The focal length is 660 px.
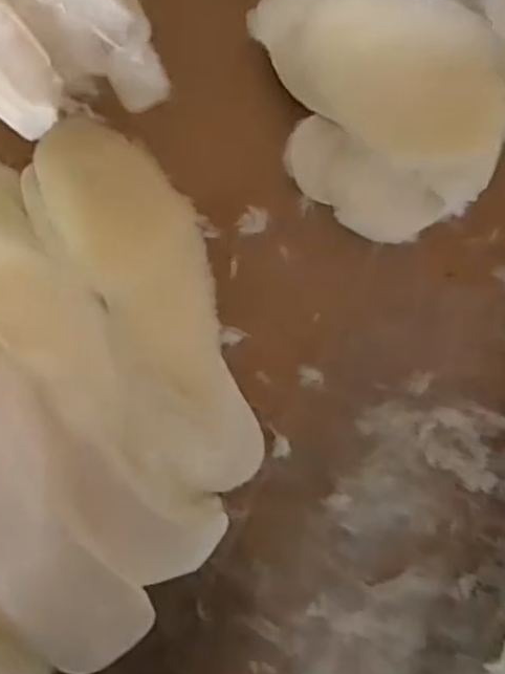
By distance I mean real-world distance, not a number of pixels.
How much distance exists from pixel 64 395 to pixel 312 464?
225mm

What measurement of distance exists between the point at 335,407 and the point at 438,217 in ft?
0.472

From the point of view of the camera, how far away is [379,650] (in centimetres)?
49.8

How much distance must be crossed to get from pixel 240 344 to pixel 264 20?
0.207 m

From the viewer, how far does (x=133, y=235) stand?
0.387 m

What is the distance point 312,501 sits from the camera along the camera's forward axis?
1.569 feet

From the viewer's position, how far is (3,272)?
31.5 cm

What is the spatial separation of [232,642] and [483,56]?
420mm

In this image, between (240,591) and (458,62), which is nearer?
(458,62)

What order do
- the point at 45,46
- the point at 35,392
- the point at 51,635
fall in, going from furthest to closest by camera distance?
the point at 51,635 > the point at 35,392 > the point at 45,46

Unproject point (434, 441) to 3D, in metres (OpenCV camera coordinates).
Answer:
(0.121, 0.070, 0.473)

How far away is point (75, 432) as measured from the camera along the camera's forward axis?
309 millimetres

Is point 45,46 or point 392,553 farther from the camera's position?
point 392,553

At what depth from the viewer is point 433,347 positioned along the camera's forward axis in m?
0.473

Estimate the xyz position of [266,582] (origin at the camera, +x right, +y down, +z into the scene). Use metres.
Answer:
(0.008, 0.172, 0.484)

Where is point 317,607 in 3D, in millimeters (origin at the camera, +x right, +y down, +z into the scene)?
(44, 190, 490)

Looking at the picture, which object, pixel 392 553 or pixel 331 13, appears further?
pixel 392 553

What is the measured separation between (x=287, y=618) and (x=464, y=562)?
129 millimetres

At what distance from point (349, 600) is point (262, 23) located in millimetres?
393

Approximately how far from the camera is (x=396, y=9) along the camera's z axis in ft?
1.251

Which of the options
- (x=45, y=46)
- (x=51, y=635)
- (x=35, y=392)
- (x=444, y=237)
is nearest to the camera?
(x=45, y=46)

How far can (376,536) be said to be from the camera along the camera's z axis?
0.483 meters

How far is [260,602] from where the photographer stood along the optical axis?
48.5cm
